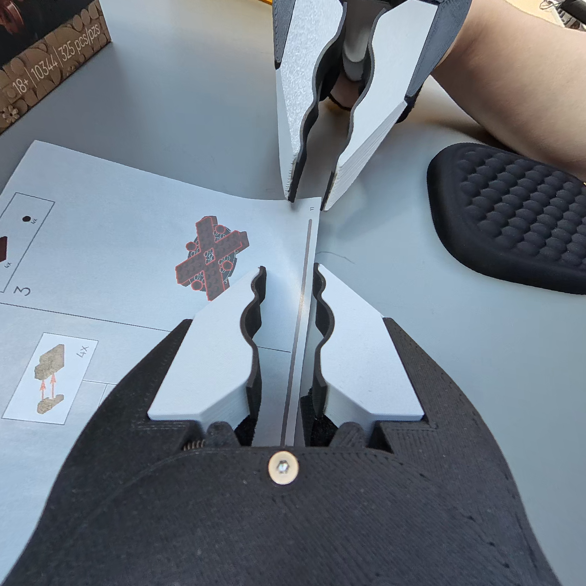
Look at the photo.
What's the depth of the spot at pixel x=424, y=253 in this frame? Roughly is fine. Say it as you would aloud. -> Twenty centimetres
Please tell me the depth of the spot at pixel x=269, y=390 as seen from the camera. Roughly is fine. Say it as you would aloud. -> Fourteen centimetres
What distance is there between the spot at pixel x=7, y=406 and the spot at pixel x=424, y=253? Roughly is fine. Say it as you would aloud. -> Twenty-five centimetres
